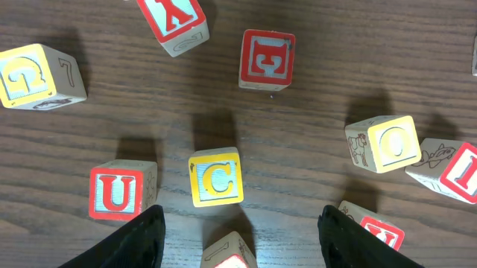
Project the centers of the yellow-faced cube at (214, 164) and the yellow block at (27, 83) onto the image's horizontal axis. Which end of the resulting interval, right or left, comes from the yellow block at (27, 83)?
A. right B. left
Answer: B.
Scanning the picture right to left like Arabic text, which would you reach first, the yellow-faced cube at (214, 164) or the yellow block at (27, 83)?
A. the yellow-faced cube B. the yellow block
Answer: A.
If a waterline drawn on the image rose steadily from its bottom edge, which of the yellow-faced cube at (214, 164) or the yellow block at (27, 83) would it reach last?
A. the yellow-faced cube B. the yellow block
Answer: B.
